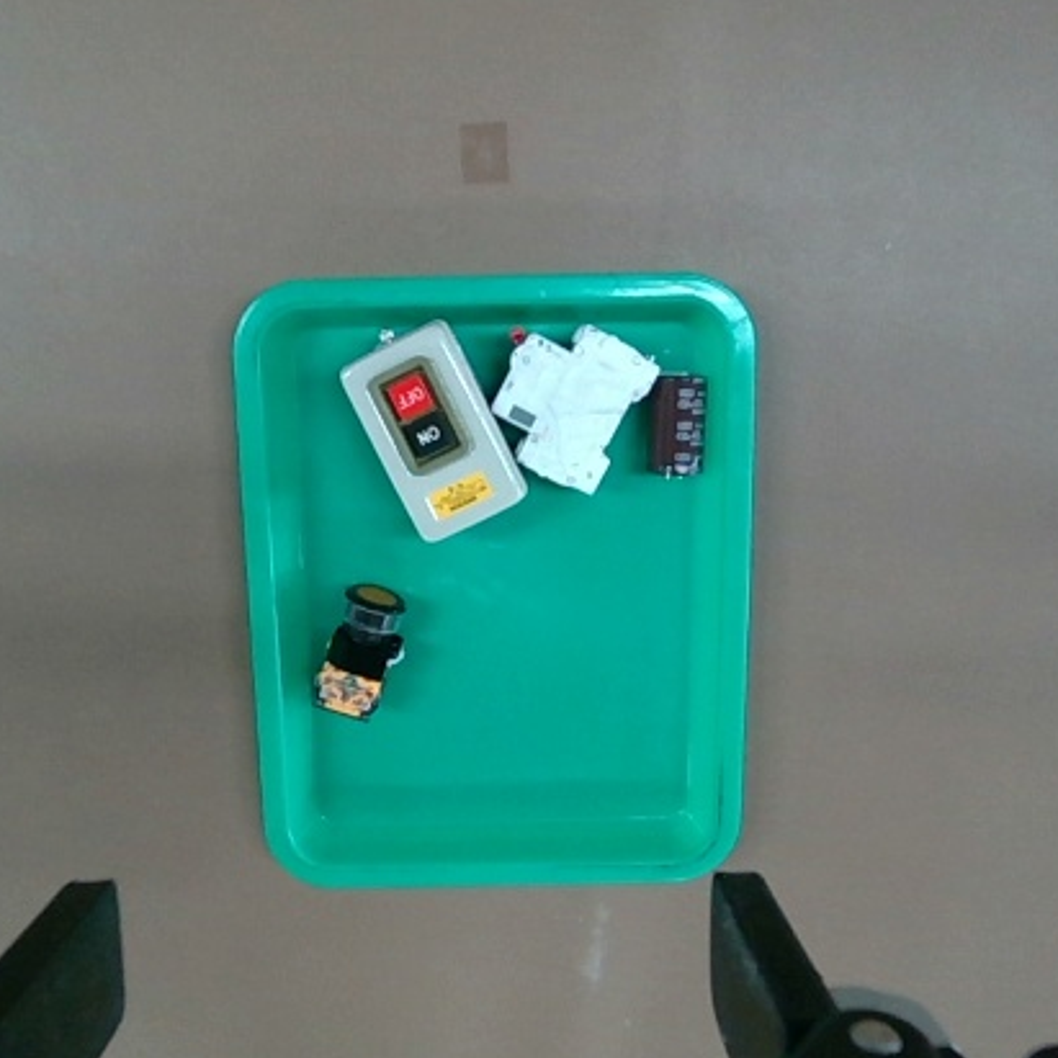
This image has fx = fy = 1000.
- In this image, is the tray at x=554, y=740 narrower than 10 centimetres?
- Nope
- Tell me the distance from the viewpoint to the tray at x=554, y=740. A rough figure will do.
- 57 centimetres
